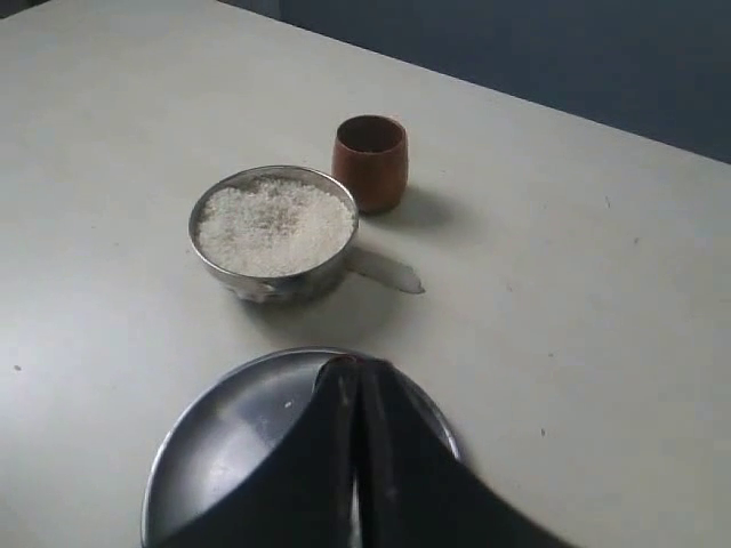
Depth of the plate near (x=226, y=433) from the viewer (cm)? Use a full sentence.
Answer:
The depth of the plate near (x=226, y=433) is 39.0 centimeters.
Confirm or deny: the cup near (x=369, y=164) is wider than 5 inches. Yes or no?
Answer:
No
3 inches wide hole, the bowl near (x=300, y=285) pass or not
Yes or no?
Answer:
No
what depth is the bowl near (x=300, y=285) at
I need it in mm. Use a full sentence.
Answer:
Along the camera's viewing axis, the bowl near (x=300, y=285) is 432 millimeters out.
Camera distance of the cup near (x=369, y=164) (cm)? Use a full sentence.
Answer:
The distance from the camera to the cup near (x=369, y=164) is 50.6 centimeters.
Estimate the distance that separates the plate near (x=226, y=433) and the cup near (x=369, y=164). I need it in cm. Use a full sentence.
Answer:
Going straight from the plate near (x=226, y=433) to the cup near (x=369, y=164) covers 25.4 centimeters.
